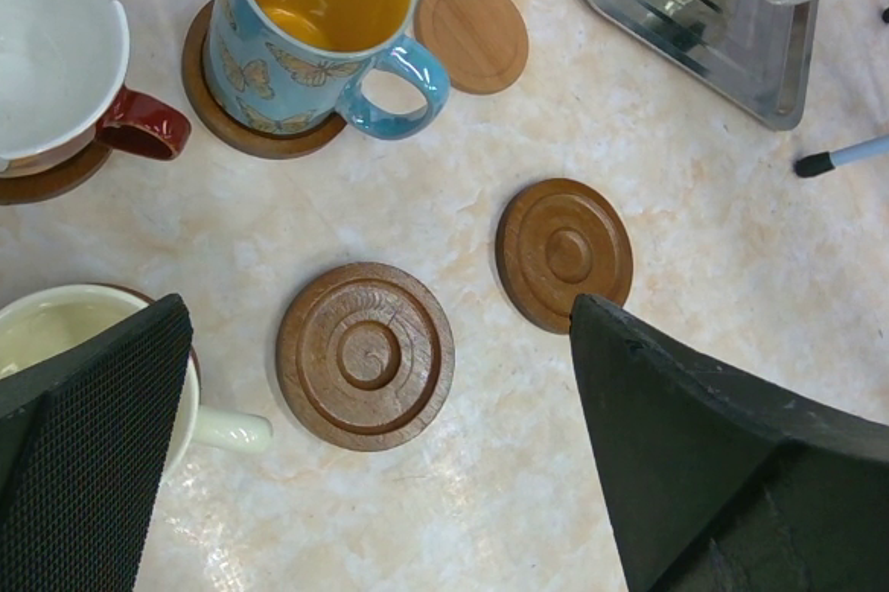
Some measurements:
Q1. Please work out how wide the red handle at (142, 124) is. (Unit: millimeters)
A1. 36 millimeters

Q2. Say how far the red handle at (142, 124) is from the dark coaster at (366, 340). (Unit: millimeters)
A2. 178 millimeters

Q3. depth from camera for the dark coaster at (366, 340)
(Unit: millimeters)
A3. 390 millimeters

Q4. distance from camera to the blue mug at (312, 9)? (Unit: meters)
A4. 0.388 meters

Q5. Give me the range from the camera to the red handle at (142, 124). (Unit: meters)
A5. 0.293 meters

